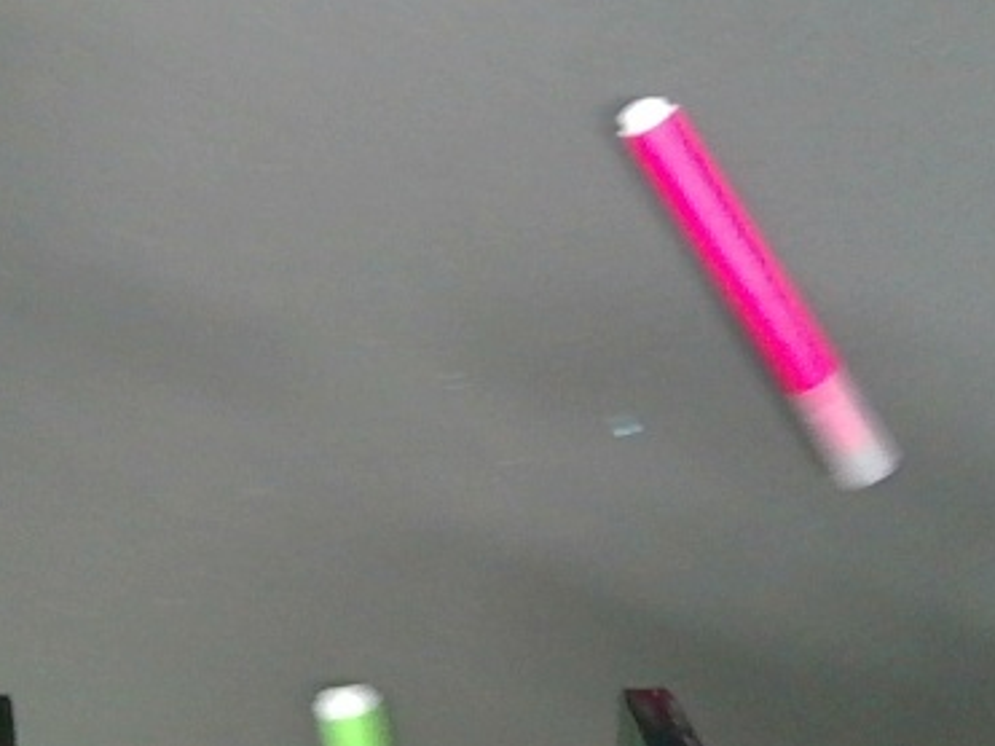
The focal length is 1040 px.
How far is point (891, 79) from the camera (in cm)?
28.7
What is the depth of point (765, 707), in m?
0.352
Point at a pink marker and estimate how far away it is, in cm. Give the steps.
Pixel: (846, 430)
Opposite edges: (640, 100), (876, 481)
Span in the image = √((876 − 640)² + (481 − 100)²) = 448 px
Real span ≈ 13.8 cm
Depth = focal length × real span / span in the image = 1040 × 13.8 / 448 = 32.0 cm
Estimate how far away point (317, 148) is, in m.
0.326
